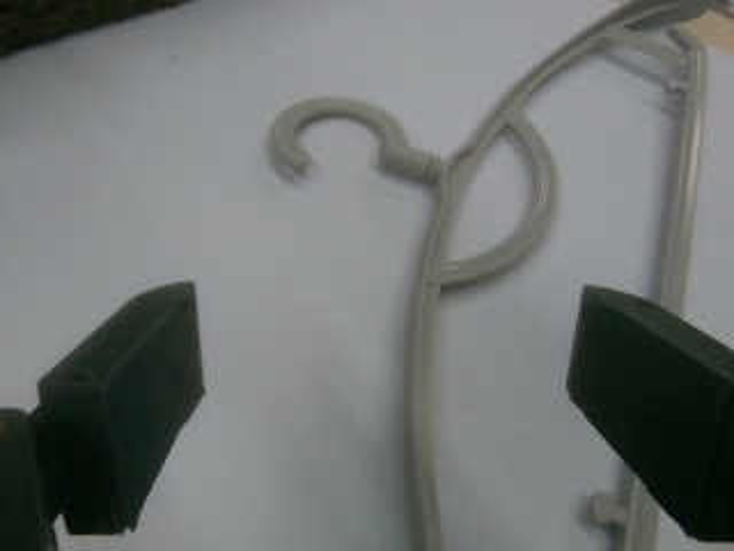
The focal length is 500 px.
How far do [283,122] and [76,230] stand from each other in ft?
0.355

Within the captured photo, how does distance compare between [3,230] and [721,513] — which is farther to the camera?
[3,230]

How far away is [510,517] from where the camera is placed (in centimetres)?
15.7

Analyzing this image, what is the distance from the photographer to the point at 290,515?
15.1 cm

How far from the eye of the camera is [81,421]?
6.3 cm

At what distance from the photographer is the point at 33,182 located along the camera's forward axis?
8.49 inches

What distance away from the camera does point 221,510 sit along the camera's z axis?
0.493 ft

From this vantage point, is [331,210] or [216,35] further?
[216,35]

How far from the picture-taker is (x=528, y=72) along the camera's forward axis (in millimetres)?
280

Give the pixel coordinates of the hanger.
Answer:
[450, 230]

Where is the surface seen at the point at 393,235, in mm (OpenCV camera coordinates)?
(11, -17, 216)

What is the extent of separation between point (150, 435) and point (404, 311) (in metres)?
0.130

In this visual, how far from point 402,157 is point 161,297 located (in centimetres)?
16.6

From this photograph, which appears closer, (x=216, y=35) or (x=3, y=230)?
(x=3, y=230)

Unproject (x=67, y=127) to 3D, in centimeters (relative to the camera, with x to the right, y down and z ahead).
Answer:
(-14.8, -7.3, 23.7)

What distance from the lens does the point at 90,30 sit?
0.281m

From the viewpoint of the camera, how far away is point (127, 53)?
0.894 feet

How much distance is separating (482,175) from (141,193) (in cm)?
15.8
